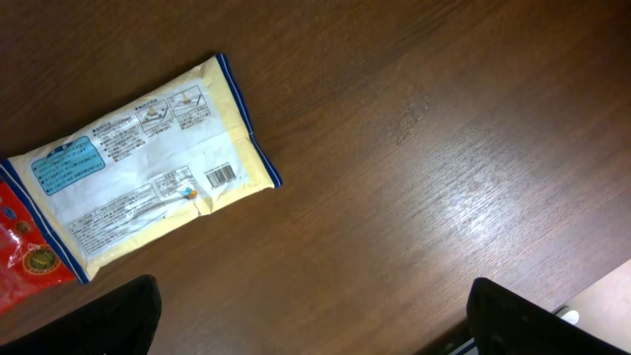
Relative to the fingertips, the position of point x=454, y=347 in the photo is lower.
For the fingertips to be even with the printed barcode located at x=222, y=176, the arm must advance 20.5 centimeters.
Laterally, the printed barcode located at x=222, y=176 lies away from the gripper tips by 8.7 centimeters left.
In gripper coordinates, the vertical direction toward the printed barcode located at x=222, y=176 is down.
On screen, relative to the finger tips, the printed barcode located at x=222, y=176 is higher.
